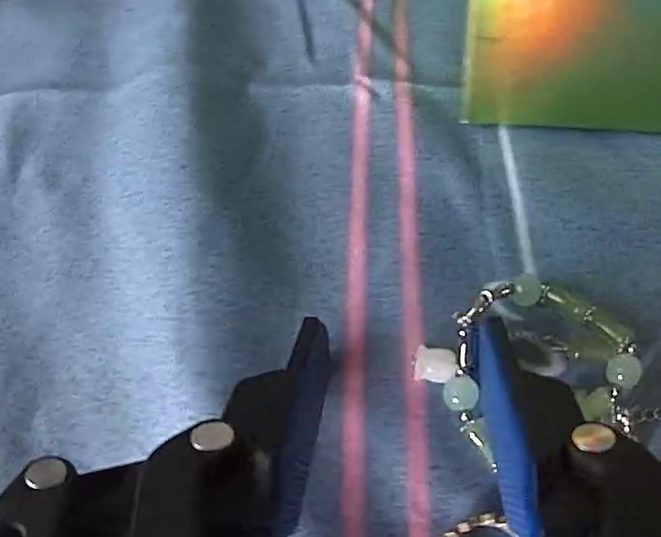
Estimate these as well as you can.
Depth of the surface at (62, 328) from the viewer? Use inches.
About 5.8 in.

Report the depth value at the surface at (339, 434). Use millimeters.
It's about 124 mm away.

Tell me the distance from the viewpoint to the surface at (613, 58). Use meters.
I'd estimate 0.135 m.

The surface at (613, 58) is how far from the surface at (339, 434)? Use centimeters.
It comes to 12.4 cm.

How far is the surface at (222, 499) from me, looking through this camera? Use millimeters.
Somewhere near 73 mm.

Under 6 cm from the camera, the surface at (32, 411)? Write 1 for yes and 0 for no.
0

